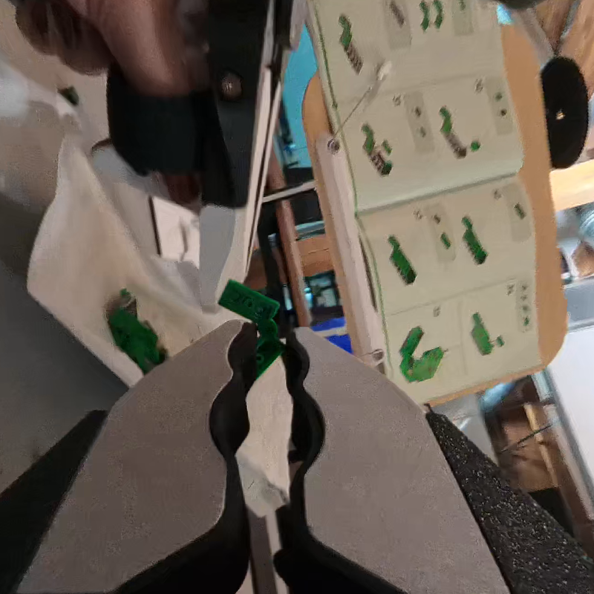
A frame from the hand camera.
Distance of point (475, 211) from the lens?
49.1 cm from the camera.

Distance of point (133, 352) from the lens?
22.2 cm or so.

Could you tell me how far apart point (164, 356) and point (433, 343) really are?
Roughly 36.0 cm in a straight line.

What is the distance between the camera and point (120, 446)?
Around 8.1 cm.

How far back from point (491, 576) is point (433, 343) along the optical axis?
About 42.4 cm further away.

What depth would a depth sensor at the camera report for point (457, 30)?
I'd say 49.3 cm.

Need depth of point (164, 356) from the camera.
17.7 cm.

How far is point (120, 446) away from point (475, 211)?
It's about 46.5 cm.

